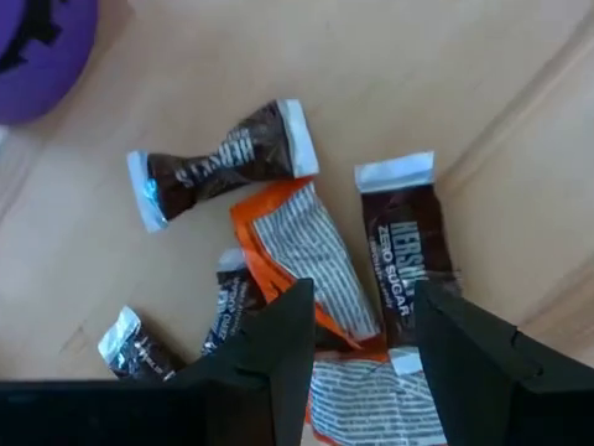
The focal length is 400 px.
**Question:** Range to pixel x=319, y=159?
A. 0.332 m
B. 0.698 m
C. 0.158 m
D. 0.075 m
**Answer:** C

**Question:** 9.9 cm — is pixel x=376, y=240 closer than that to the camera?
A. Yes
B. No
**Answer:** B

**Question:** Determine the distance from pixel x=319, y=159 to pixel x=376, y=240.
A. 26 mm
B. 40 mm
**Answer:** B

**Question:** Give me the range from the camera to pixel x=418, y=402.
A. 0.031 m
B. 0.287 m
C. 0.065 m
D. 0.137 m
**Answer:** D

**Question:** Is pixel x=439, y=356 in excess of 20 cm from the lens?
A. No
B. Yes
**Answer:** A

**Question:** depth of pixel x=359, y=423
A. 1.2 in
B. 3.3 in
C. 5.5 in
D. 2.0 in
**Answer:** C

